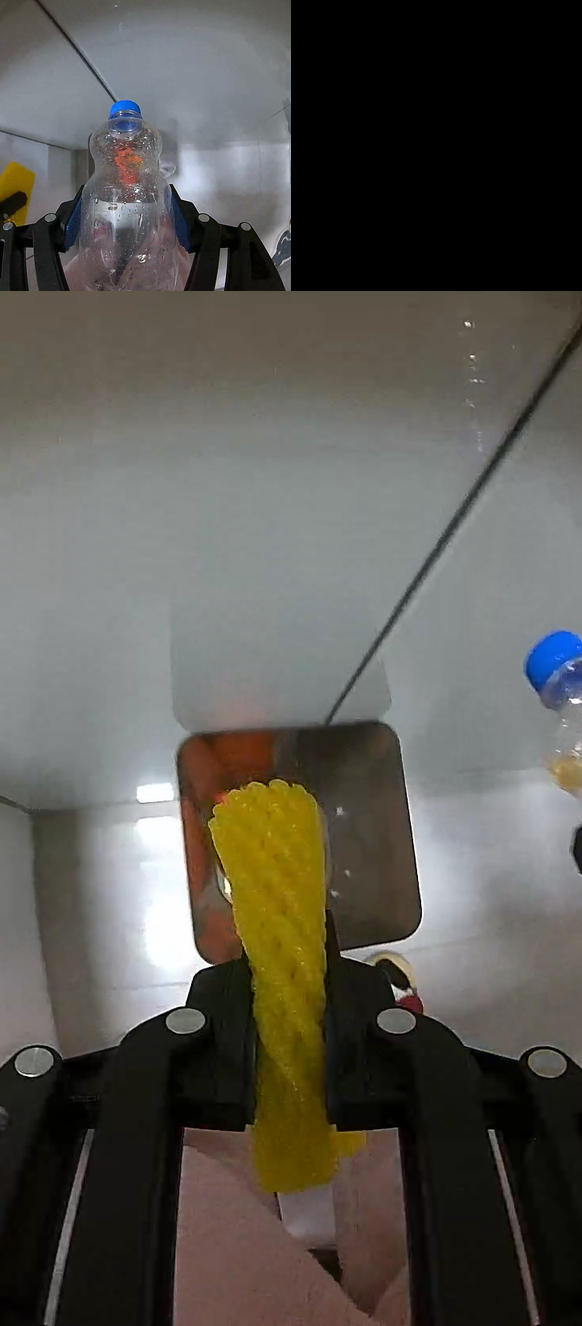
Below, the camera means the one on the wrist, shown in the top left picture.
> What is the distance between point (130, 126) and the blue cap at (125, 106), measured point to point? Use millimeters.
It comes to 21 mm.
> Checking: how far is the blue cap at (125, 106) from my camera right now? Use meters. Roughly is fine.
0.13 m from the camera.
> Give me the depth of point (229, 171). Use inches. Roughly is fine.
It's about 26 in away.
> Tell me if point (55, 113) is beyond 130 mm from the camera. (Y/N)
Y
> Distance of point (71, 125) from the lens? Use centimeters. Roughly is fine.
34 cm or so.
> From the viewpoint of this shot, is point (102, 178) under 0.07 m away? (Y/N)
N
